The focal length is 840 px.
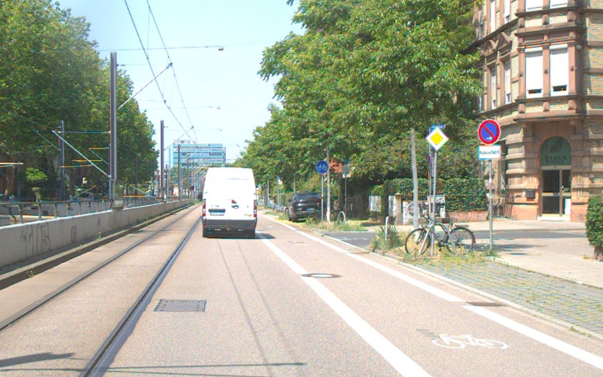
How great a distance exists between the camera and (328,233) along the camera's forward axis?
114 feet

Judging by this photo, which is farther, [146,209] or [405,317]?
[146,209]

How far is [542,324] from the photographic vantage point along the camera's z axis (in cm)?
1068

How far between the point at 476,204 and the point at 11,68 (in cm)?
4955

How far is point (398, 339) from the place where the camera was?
9.37 m

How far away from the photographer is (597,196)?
64.1 ft

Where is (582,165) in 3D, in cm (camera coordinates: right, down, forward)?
(1275, -100, 3933)

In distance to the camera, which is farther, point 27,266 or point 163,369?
point 27,266

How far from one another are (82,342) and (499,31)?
1492 inches

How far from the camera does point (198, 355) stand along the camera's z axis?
8097mm

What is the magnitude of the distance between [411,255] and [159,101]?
1741 cm

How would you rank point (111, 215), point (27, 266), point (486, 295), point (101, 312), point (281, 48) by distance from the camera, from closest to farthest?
point (101, 312) < point (486, 295) < point (27, 266) < point (111, 215) < point (281, 48)

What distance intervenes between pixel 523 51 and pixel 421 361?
3375 centimetres

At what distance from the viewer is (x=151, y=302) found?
39.7 feet

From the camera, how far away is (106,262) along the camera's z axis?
19205 mm

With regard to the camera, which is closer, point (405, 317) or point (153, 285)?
point (405, 317)

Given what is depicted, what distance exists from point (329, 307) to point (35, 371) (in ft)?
17.6

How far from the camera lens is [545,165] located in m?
40.5

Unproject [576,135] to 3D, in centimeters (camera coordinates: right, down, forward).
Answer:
(1241, -228, 3913)

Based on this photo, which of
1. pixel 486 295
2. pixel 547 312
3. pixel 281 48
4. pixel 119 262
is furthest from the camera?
pixel 281 48

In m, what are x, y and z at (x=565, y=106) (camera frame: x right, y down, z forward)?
(11.78, -3.51, 38.74)

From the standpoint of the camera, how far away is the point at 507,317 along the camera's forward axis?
11244 mm

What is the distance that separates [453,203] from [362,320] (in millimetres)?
30807
